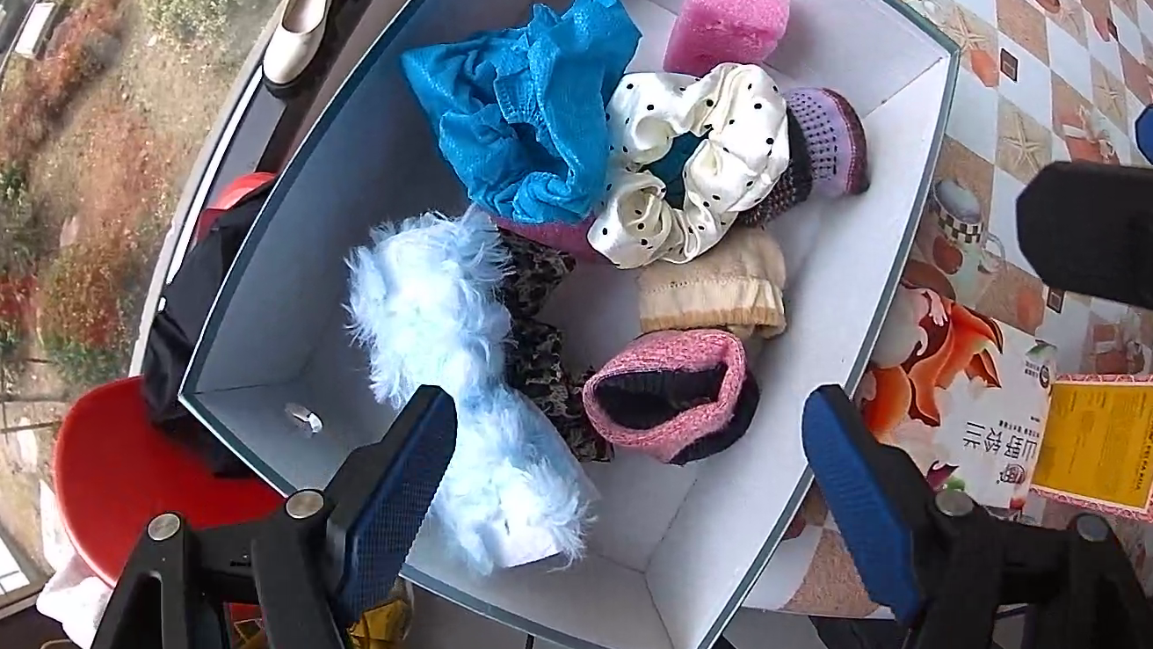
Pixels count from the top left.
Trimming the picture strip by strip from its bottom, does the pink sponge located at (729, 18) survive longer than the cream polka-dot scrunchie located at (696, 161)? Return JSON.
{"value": "yes"}
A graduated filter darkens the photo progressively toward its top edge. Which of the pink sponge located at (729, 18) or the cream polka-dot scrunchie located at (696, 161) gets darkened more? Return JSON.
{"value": "the pink sponge"}
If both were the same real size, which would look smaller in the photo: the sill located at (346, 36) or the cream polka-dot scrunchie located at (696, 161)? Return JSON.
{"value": "the sill"}
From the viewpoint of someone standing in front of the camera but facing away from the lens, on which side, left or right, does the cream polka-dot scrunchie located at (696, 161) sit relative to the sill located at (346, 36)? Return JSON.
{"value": "right"}
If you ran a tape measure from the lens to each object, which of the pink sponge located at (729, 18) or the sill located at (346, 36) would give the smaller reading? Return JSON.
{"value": "the pink sponge"}
